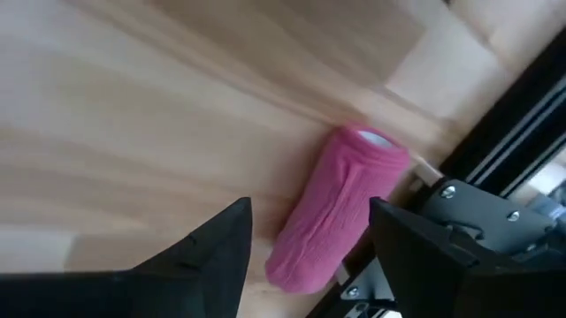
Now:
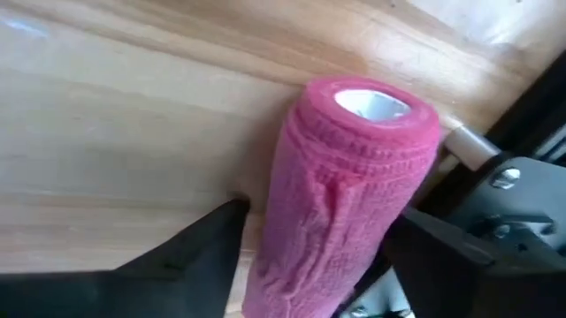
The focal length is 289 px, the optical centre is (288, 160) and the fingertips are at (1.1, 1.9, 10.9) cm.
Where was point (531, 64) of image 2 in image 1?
[461, 129]
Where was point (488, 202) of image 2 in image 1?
[439, 208]
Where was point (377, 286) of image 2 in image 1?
[365, 272]
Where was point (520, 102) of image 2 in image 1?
[457, 149]
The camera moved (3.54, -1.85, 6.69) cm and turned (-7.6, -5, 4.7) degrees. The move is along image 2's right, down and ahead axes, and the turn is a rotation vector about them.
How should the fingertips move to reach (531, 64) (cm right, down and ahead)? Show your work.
In image 1: (461, 129)
Lens distortion: small
With the camera's turn undone = (461, 129) rotated by (7.6, 5, -4.7) degrees = (498, 70)
Shift in x = 498 − 531 = -33 px
Pixels from centre = 498 − 288 = 210 px
Depth = (focal length × move right − pixels from centre × move ahead) ÷ shift = (289 × 3.54 − 210 × 6.69) ÷ (-33) = (1023.06 − 1404.9) ÷ (-33) = -381.84 ÷ (-33) = 11.6 cm
Right of the camera ≈ 9.9 cm
Down from the camera ≈ -3.9 cm
From the fingertips = (right, down, depth) − fingertips = (9.9, -3.9, 11.6) − (1.1, 1.9, 10.9) = (8.8, -5.8, 0.7) cm
Would the fingertips close on that exact spot? no
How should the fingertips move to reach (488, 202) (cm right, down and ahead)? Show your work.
In image 1: (439, 208)
Lens distortion: small
With the camera's turn undone = (439, 208) rotated by (7.6, 5, -4.7) degrees = (473, 157)
Shift in y = 157 − 202 = -45 px
Pixels from centre = 157 − 160 = -3 px
Depth = (focal length × move down − pixels from centre × move ahead) ÷ shift = (289 × (-1.85) − (-3) × 6.69) ÷ (-45) = (-534.65 − (-20.07)) ÷ (-45) = -514.58 ÷ (-45) = 11.4 cm
Right of the camera = (x − centre x) × depth ÷ focal length = (488 − 288) × 11.4 ÷ 289 = 7.9 cm
Down from the camera = (y − centre y) × depth ÷ focal length = (202 − 160) × 11.4 ÷ 289 = 1.7 cm
From the fingertips = (right, down, depth) − fingertips = (7.9, 1.7, 11.4) − (1.1, 1.9, 10.9) = (6.8, -0.2, 0.5) cm
Would the fingertips close on that exact spot? no
